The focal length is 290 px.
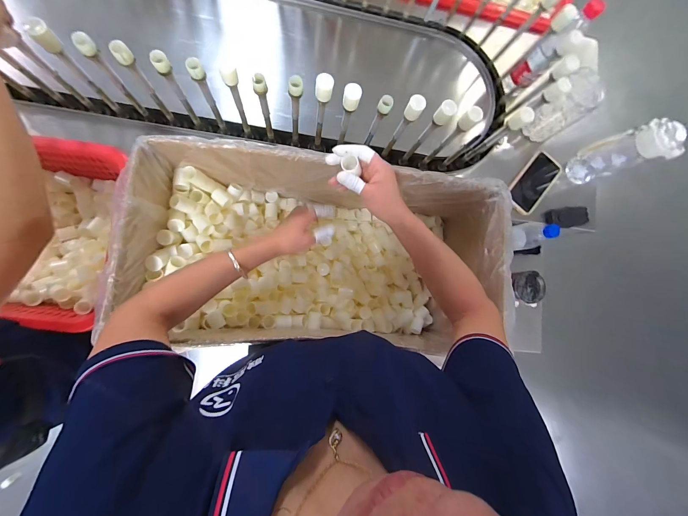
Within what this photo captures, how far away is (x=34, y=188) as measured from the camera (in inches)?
13.62

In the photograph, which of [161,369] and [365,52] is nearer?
[161,369]

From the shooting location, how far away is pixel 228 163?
1.628 ft

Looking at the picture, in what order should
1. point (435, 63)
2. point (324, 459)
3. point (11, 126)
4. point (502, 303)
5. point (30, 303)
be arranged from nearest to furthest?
point (324, 459) → point (11, 126) → point (502, 303) → point (30, 303) → point (435, 63)

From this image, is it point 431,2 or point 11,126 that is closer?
point 11,126

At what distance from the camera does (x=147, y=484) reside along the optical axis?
194 mm

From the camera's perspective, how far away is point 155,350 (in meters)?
0.320

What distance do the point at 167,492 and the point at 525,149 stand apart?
93.9cm

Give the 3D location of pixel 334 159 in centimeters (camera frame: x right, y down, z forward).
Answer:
(-1.4, -15.4, 44.9)

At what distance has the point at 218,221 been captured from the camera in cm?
57.8

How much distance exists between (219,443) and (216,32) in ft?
2.804

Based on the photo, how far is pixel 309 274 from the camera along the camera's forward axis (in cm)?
63.5

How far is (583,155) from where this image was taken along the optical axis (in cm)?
72.2

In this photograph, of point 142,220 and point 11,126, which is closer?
point 11,126

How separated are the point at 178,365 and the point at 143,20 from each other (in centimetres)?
86.9

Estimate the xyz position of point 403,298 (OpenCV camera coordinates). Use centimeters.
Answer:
(15.1, 10.3, 73.7)

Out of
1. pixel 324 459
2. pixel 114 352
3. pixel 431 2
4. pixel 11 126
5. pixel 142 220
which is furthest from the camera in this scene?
pixel 431 2

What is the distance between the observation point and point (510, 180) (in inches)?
28.65

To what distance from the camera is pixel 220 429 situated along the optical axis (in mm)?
231

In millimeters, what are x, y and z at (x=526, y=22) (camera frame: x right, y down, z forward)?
(395, -511, 625)

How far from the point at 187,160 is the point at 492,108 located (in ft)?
2.354

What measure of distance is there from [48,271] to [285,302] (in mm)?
543

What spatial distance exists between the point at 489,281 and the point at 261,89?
0.512 meters
